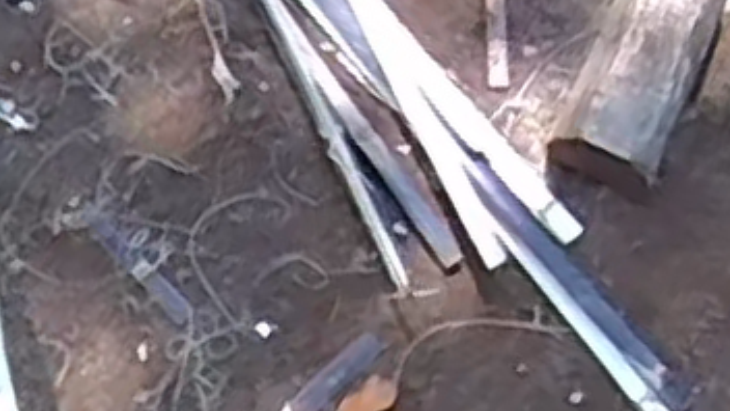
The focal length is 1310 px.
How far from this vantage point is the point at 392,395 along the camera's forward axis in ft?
5.051

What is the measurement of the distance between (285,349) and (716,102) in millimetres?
609

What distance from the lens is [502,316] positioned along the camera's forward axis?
60.82 inches

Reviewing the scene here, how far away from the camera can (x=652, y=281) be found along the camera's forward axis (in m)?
1.542

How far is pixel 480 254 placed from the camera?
1.564 metres

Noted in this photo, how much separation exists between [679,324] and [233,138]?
59.9 cm

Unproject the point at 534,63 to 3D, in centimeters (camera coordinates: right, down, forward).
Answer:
(21.5, -18.1, 167.3)

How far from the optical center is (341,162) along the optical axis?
5.251ft

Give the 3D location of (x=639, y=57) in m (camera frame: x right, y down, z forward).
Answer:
(0.327, -0.177, 1.558)

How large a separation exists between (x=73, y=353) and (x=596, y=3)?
77.7cm

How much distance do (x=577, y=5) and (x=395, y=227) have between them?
1.230 feet

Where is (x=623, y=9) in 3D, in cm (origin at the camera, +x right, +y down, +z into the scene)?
(31.5, -23.9, 159.8)

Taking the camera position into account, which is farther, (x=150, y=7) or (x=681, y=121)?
(x=150, y=7)

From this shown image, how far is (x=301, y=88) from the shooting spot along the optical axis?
1.685 m

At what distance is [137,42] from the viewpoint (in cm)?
171.0

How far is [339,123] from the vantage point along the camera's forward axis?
1.641 metres

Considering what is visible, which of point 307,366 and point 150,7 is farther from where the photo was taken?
point 150,7

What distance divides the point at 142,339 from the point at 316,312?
21.2cm

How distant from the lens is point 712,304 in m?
1.527

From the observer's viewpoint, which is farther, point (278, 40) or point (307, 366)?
point (278, 40)

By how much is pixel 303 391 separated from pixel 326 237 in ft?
0.624
